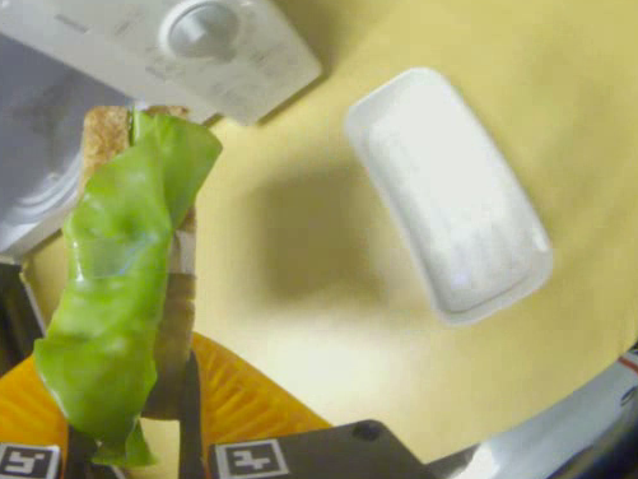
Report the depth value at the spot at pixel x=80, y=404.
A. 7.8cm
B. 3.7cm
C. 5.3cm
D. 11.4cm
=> A.
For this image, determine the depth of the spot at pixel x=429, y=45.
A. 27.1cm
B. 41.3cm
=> A.
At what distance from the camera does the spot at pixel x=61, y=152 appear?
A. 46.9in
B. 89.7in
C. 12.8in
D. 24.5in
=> C.
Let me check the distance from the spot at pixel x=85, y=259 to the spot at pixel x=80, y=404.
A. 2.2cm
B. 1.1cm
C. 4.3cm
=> C.
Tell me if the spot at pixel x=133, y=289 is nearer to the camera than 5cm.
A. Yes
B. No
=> B.
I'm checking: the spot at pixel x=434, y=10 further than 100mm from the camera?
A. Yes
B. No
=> A.
